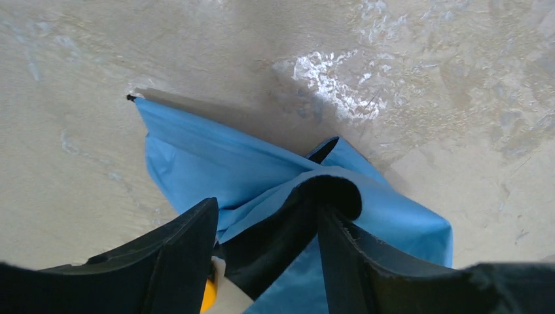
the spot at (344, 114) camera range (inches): 7.7
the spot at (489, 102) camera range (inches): 7.9
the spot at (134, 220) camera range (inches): 8.7
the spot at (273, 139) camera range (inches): 7.8
